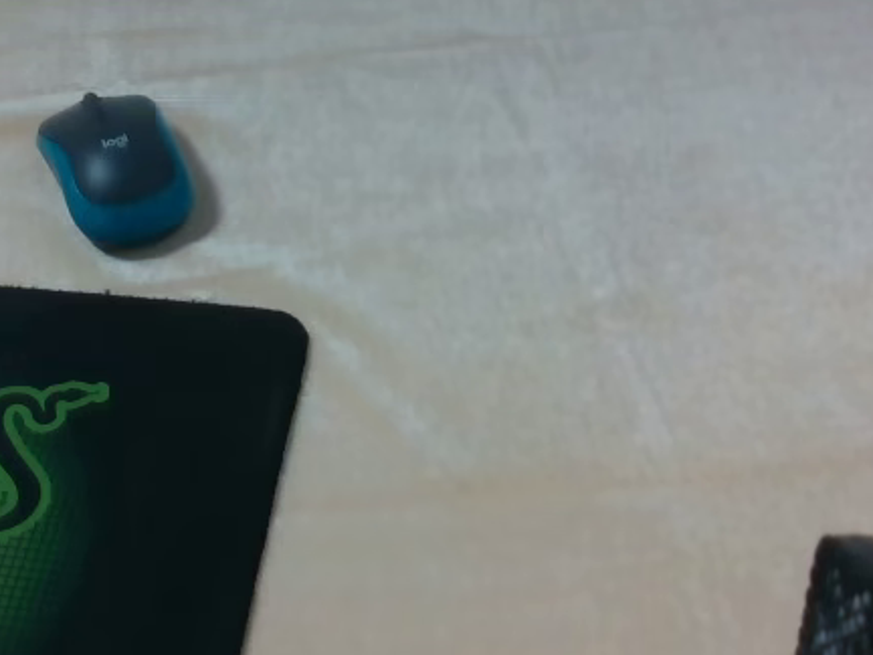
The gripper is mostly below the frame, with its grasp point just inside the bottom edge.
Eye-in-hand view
**what's the forward distance to the mouse from the fingertips along the gripper's pointing direction
Report lengths in inches. Digits only.**
15.8

**For alignment with the mouse, what lateral step should the arm take? Report lengths in inches. Digits only. Count right as positive.**
-2.9

